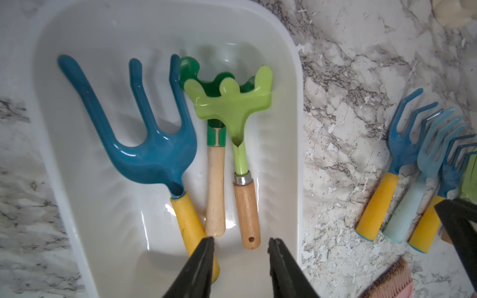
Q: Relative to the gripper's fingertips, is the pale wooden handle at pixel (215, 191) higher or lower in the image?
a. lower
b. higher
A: b.
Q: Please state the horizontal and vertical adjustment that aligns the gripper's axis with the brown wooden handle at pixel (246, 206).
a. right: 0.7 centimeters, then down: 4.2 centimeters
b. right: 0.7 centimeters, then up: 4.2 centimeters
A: a.
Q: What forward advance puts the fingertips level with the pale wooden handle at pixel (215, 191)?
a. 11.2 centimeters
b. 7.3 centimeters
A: b.
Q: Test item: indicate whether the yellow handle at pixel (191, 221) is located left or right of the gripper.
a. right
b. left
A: b.
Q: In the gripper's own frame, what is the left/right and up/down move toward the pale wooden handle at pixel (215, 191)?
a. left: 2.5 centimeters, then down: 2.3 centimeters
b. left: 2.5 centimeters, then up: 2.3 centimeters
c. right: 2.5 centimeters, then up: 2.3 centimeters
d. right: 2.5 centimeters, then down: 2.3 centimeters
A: a.
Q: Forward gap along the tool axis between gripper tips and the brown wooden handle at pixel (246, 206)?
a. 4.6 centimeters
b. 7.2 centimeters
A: b.
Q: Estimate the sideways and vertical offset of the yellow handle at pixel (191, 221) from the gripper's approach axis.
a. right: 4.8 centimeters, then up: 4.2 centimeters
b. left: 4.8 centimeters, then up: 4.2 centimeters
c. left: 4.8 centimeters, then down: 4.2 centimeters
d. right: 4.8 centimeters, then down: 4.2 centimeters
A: c.
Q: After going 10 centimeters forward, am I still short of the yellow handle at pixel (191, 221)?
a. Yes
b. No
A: b.
